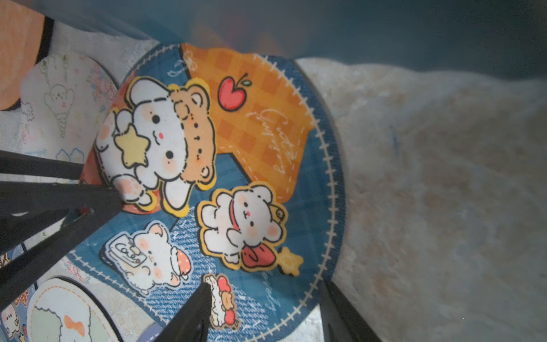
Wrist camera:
[INFO] camera-to-spot at (95,294) distance (inches): 7
[INFO] the spot at (83,81) camera distance (inches): 6
[INFO] the spot at (56,142) observed depth (inches): 7
[INFO] the spot at (50,250) / the spot at (83,81) distance (inches): 5
